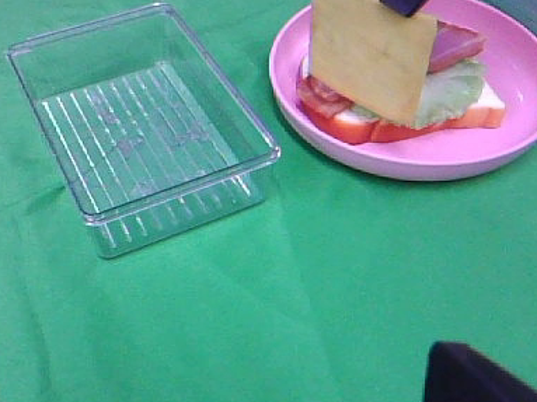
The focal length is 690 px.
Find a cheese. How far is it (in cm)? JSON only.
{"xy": [369, 51], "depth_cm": 45.8}
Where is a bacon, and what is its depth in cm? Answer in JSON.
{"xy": [456, 44], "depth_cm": 52.0}
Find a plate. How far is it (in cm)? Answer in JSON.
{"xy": [522, 69], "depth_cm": 53.6}
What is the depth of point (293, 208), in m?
0.47
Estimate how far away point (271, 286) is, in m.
0.43
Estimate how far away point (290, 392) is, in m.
0.38
